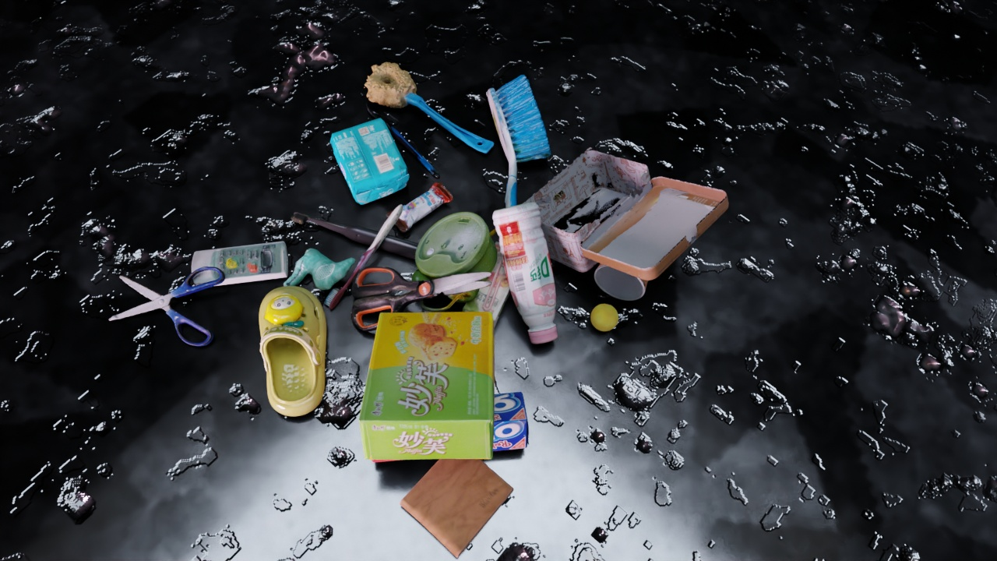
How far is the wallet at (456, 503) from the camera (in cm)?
92.4
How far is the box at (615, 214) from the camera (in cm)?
102.3
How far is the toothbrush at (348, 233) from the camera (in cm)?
108.5
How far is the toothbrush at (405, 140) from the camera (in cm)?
118.1
